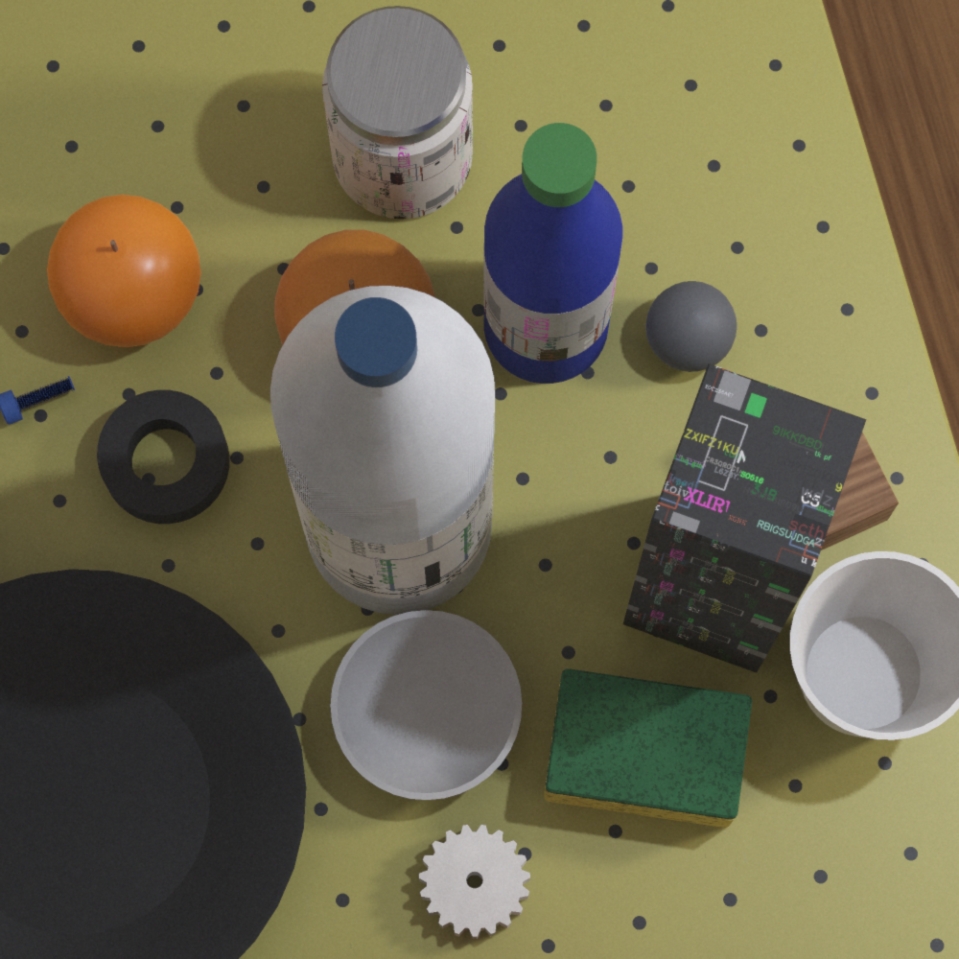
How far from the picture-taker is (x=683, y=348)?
132.0 centimetres

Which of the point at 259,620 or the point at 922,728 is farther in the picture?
the point at 259,620

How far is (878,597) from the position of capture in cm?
129.9

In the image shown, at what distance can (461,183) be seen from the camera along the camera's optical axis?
1.364 metres

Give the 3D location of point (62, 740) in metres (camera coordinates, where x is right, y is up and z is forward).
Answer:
(-0.192, -0.120, 1.309)

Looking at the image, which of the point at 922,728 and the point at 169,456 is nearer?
the point at 922,728

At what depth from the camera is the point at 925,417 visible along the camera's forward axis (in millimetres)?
1349

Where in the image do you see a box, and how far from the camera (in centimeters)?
[741,517], 110.8 centimeters

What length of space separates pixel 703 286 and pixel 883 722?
8.63 inches

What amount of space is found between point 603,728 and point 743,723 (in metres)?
0.063

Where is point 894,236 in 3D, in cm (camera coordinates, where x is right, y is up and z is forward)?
(30.4, 17.8, 208.1)

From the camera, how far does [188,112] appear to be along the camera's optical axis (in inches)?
54.53

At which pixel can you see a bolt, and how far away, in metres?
(16, 406), 1.335 metres

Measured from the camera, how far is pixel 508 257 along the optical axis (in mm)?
1209

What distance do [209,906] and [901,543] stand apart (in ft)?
1.193

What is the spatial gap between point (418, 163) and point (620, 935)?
0.364 metres

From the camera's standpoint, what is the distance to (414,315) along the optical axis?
108.0 centimetres

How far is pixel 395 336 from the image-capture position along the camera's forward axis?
1035mm
